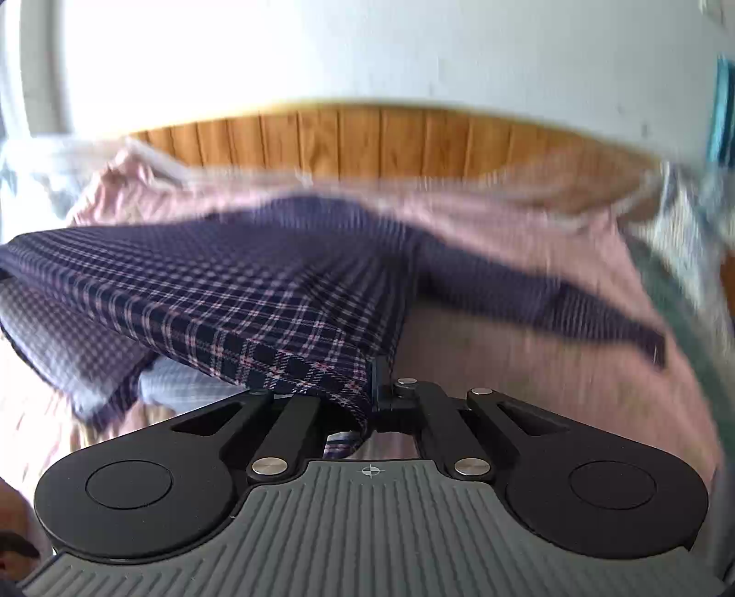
Which is closer: pixel (579, 442), pixel (378, 555)?
It looks like pixel (378, 555) is nearer.

Compute the depth of pixel (178, 479) in camera coordinates. In cm, please.
That's 5.0 centimetres.

What's the camera's distance to pixel (595, 79), in cm?
44.5 centimetres.

Is the separation between pixel (556, 521) and the camera under 3 centimetres? True or false?
False.

Please verify whether the lens is less than 3 centimetres from pixel (317, 481). True or false?
False.

What is the distance between the camera and pixel (444, 425), in cm?
It's about 7.5 centimetres away.

How far is pixel (178, 479) from pixel (595, 79), in cm?
Roughly 75.7 centimetres in a straight line.

